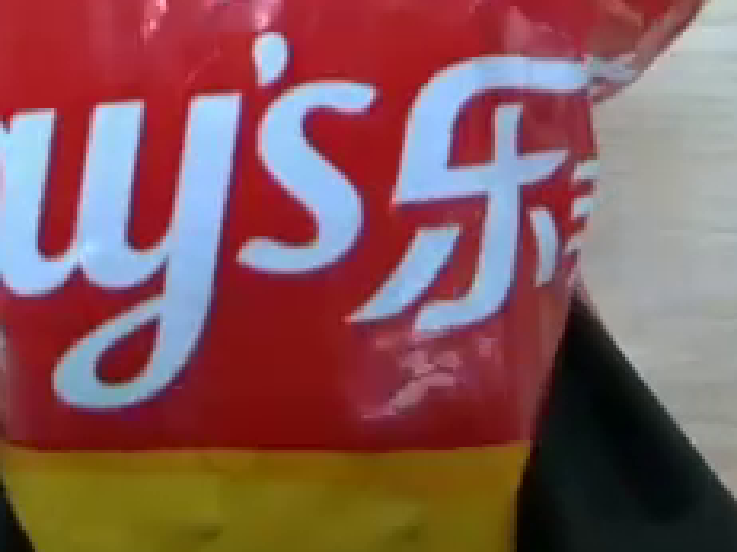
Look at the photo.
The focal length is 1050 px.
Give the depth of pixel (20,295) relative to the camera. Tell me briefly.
Pixel (20,295) has a depth from the camera of 66 millimetres.

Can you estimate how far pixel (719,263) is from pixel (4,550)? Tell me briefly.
Pixel (4,550) and pixel (719,263) sit about 161 millimetres from each other.

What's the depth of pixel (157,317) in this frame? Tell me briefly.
Seen from the camera, pixel (157,317) lies at a depth of 65 millimetres.

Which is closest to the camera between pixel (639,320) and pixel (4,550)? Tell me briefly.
Between pixel (639,320) and pixel (4,550), the lens is nearest to pixel (4,550).

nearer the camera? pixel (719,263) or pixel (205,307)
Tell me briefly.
Of pixel (719,263) and pixel (205,307), nearest the camera position is pixel (205,307).

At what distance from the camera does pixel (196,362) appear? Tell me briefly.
The camera sees pixel (196,362) at a depth of 67 millimetres.

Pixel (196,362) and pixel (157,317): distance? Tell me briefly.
As the crow flies, pixel (196,362) to pixel (157,317) is 4 millimetres.

